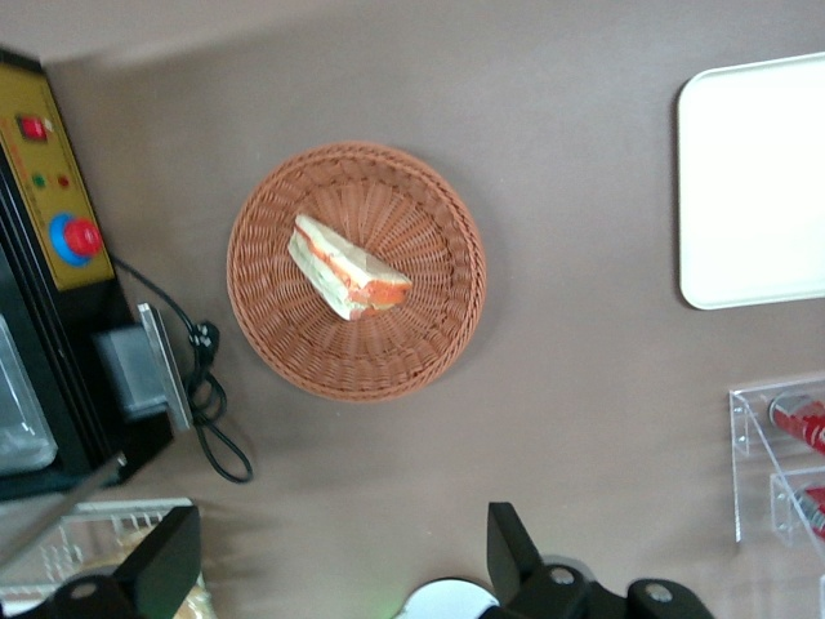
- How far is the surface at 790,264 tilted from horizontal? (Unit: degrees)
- 0 deg
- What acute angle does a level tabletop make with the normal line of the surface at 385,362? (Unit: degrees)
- 53 deg
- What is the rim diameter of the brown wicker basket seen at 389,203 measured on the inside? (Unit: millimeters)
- 267mm
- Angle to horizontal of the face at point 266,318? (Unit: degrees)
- 43 deg
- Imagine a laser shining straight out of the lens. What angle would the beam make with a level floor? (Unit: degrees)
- 79 deg
